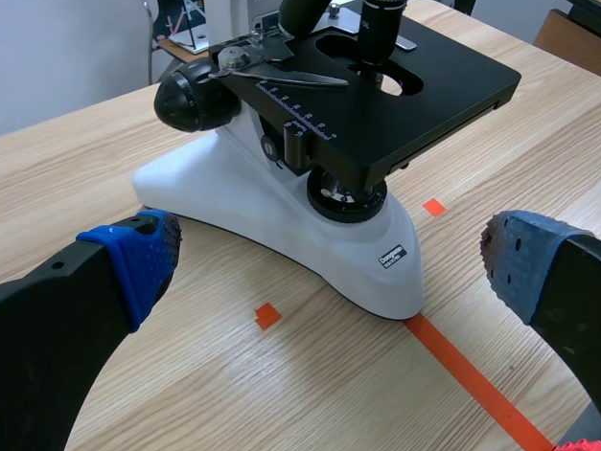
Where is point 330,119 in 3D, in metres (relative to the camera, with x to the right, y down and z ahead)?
(0.015, -0.055, 0.194)

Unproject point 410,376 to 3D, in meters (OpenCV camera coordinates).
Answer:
(0.087, 0.119, 0.293)

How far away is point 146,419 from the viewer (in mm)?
267

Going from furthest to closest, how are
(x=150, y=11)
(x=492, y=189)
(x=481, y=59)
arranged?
(x=150, y=11), (x=492, y=189), (x=481, y=59)

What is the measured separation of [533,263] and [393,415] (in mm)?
225

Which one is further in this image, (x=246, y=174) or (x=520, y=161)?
(x=520, y=161)

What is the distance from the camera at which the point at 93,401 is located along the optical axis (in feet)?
0.90

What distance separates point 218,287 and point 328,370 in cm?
12.0

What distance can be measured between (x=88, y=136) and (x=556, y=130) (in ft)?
1.99

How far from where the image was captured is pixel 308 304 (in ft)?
1.08

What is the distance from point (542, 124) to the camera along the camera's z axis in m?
0.51

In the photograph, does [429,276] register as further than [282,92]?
Yes

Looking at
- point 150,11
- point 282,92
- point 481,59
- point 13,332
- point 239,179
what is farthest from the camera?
point 150,11

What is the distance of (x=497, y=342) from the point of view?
12.34 inches

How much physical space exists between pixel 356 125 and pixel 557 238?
12.3 centimetres

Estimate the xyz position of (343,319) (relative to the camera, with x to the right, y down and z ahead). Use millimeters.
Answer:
(37, 80, 322)

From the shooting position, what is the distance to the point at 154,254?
0.326 ft

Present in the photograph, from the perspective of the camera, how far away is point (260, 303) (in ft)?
1.08

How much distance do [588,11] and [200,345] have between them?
1006 mm

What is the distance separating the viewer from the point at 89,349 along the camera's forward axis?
0.08 m

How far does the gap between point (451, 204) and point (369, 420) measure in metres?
0.24

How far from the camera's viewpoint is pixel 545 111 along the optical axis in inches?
20.86
